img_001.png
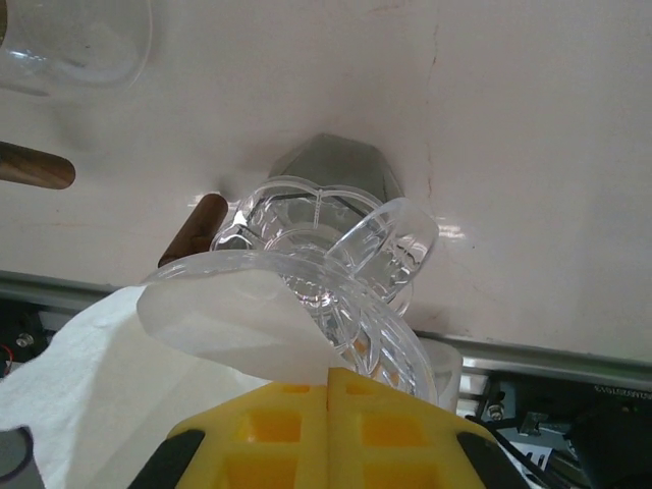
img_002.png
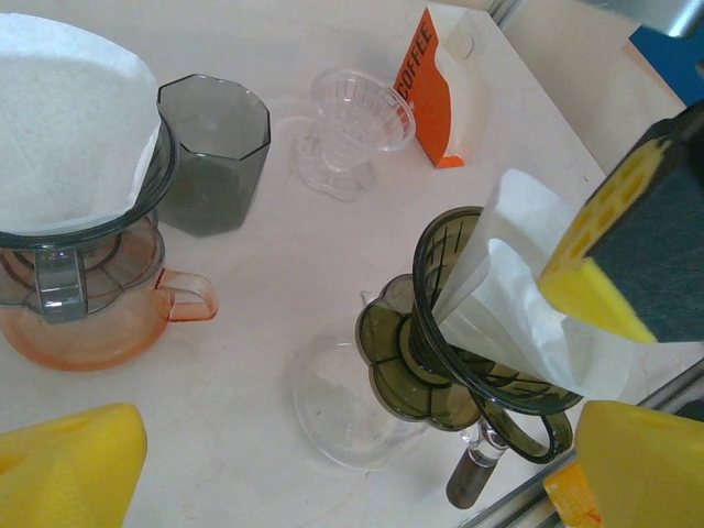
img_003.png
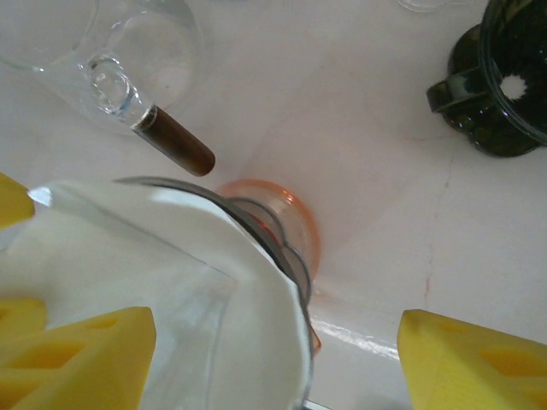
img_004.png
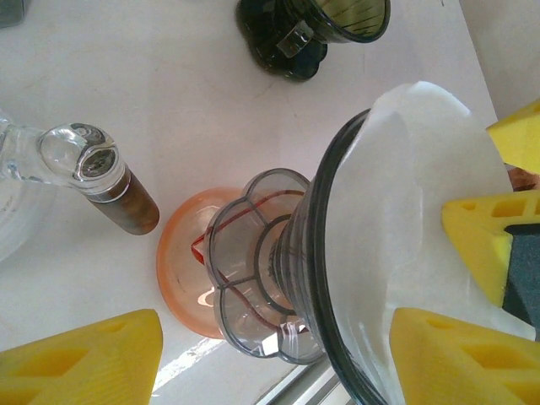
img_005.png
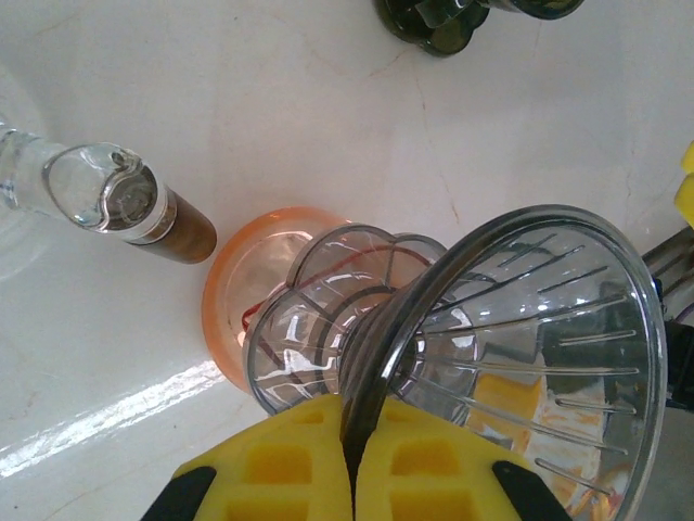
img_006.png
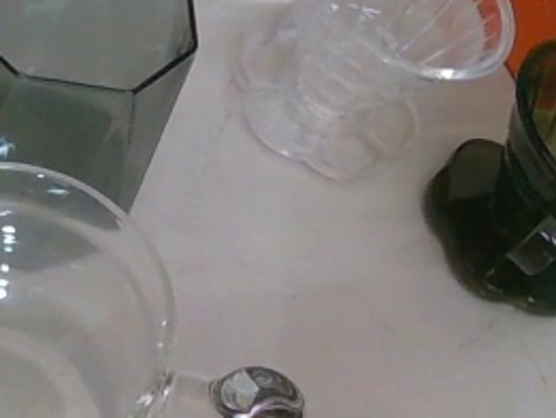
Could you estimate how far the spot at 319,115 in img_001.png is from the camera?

254 millimeters

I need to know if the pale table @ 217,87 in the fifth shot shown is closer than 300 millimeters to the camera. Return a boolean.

true

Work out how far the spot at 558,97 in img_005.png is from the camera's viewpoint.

350 millimeters

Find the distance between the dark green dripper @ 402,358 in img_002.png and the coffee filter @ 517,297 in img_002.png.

98 millimeters

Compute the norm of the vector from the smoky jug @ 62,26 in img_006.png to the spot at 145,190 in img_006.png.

108 millimeters

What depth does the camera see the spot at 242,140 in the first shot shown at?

269 millimeters

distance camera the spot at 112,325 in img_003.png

79 millimeters

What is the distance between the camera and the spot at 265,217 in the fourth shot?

162 millimeters

